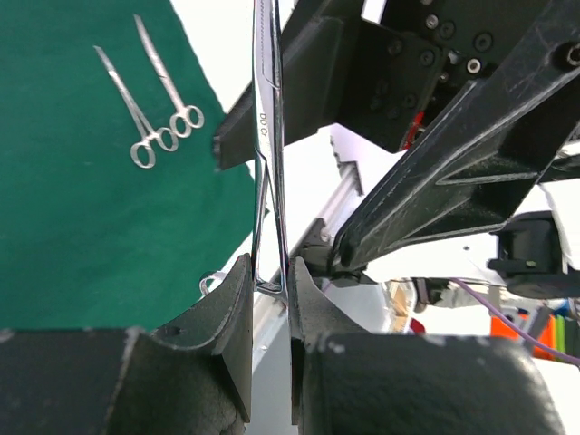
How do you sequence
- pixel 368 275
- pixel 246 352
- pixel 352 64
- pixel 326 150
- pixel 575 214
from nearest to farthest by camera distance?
pixel 246 352
pixel 352 64
pixel 575 214
pixel 368 275
pixel 326 150

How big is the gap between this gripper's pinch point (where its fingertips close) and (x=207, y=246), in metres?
0.339

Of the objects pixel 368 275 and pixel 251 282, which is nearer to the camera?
pixel 251 282

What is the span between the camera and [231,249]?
20.12 inches

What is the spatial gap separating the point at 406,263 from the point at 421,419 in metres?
0.510

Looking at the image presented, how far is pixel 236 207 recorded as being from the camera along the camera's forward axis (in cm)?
52.0

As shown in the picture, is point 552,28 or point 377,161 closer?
point 552,28

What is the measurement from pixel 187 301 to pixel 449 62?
15.46 inches

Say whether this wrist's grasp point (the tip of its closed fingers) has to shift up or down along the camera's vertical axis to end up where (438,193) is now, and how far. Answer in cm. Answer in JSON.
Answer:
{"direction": "up", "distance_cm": 2.7}

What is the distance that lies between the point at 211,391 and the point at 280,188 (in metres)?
0.070

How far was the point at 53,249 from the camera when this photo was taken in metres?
0.318

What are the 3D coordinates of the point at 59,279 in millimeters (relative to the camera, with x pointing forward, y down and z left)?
(321, 53, 208)

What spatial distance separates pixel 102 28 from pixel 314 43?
1.039ft

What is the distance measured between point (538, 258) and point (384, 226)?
0.378 metres

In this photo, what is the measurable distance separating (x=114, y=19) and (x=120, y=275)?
267mm

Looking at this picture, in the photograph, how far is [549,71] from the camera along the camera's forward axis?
0.348 feet

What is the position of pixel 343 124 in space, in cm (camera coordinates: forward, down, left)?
(18.5, -5.0, -2.8)

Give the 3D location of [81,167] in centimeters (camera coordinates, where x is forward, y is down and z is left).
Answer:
(33.8, -5.2, 19.8)

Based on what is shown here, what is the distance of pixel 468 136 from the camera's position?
0.378 feet

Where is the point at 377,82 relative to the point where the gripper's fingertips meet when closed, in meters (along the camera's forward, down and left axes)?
(0.013, -0.081, -0.046)

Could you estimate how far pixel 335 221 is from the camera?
804 millimetres

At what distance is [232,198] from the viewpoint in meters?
0.512

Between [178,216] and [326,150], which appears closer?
[178,216]

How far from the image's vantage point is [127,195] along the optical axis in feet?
1.239

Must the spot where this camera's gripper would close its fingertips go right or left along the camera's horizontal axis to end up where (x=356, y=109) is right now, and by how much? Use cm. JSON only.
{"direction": "right", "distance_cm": 3.9}

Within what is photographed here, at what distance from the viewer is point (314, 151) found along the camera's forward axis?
72.4 cm

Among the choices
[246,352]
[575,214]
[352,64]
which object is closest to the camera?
[246,352]
